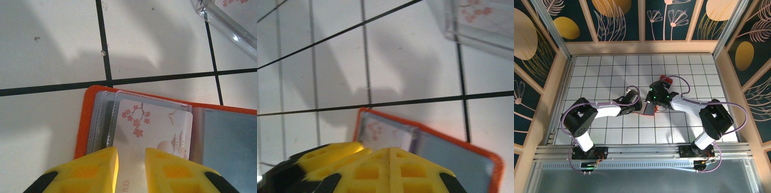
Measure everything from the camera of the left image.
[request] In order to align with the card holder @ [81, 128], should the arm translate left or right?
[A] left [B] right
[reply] [A] left
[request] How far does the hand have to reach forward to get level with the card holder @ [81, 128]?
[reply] 10 millimeters
